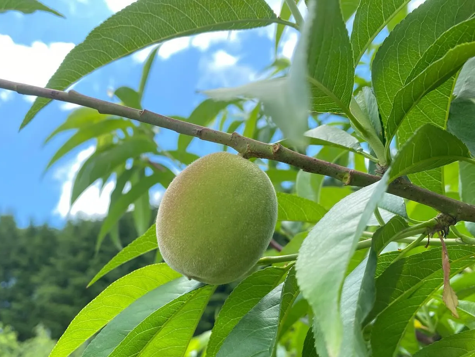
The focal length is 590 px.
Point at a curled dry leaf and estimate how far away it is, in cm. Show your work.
Pixel: (447, 287)
Opposite edges: (439, 233), (455, 317)
Size in the image = sqrt((455 - 439)**2 + (317 - 233)**2) = 86 px
True size ~ 2.9 cm
Depth = focal length * true size / size in the image = 590 * 2.9 / 86 = 19.9 cm
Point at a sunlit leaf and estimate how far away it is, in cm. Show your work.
Pixel: (335, 259)
Opposite edges: (330, 356), (385, 175)
Size in the image = sqrt((385 - 330)**2 + (356 - 175)**2) = 189 px
True size ~ 5.0 cm
Depth = focal length * true size / size in the image = 590 * 5.0 / 189 = 15.6 cm
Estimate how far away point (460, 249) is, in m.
0.252
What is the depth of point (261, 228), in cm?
22.5
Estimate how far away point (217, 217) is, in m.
0.219
